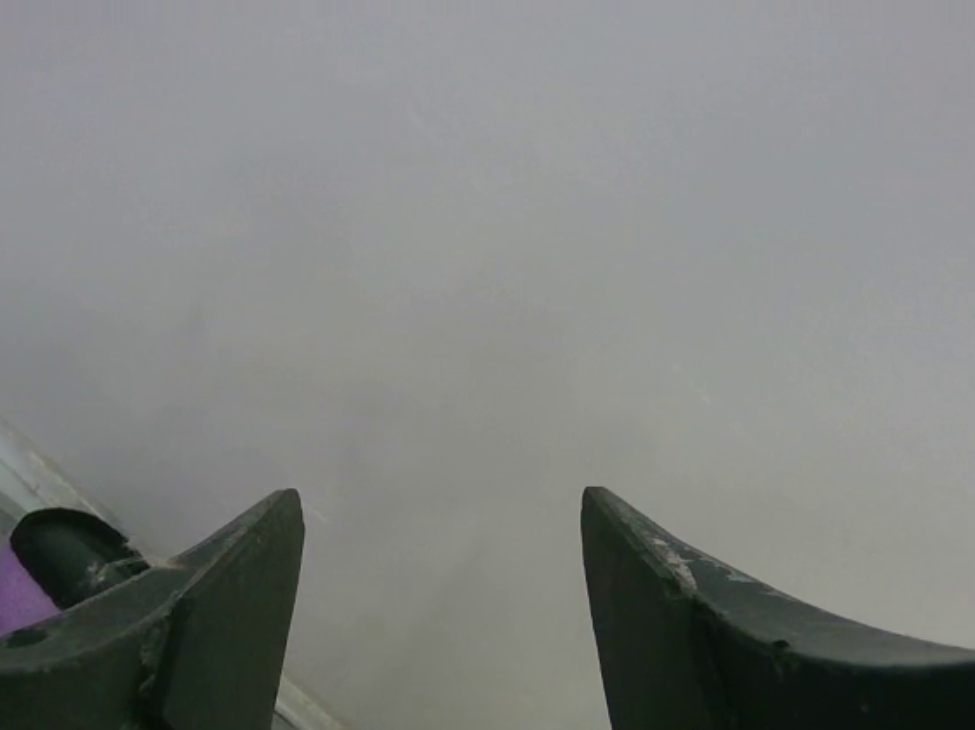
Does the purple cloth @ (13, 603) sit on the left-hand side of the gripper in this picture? yes
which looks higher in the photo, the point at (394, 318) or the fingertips the point at (394, 318)
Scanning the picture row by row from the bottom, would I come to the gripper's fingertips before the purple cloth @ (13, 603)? no
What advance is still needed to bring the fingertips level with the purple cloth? 4.7 centimeters
